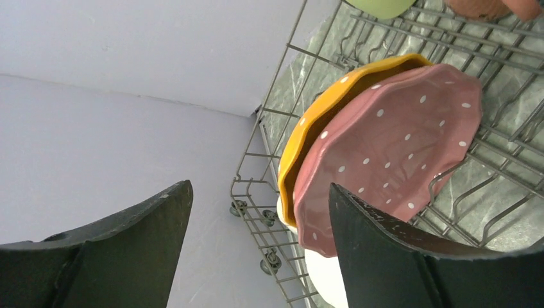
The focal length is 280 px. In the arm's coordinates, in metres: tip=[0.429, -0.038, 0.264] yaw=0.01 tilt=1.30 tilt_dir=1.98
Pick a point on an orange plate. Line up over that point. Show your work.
Orange plate: pixel (320, 121)
Where the gripper would land: (452, 201)
Error right in the picture: about -0.020 m
Error up in the picture: about 0.057 m
Picture right, in the arm's axes = (cos(yaw), sin(yaw)) = (cos(0.01), sin(0.01)) = (1.000, 0.010)
Picture up, in the arm's axes = (-sin(yaw), cos(yaw)) = (-0.010, 1.000)
Move = error right * picture right + error up * picture up = -0.020 * (1.000, 0.010) + 0.057 * (-0.010, 1.000) = (-0.021, 0.057) m
Target = tip + move = (0.429, -0.038) + (-0.021, 0.057) = (0.408, 0.019) m
Length of the move = sqrt((-0.021)^2 + 0.057^2) = 0.061 m
Lined up already (within 0.02 m)? 0.061 >= 0.02, so no
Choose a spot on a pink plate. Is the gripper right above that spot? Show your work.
Pink plate: pixel (391, 147)
Where the gripper would land: (452, 201)
Error right in the picture: about -0.001 m
Error up in the picture: about 0.042 m
Picture right, in the arm's axes = (cos(yaw), sin(yaw)) = (cos(0.01), sin(0.01)) = (1.000, 0.010)
Picture up, in the arm's axes = (-sin(yaw), cos(yaw)) = (-0.010, 1.000)
Move = error right * picture right + error up * picture up = -0.001 * (1.000, 0.010) + 0.042 * (-0.010, 1.000) = (-0.001, 0.042) m
Target = tip + move = (0.429, -0.038) + (-0.001, 0.042) = (0.428, 0.004) m
Length of the move = sqrt((-0.001)^2 + 0.042^2) = 0.042 m
Lined up (within 0.02 m)? 0.042 >= 0.02, so no
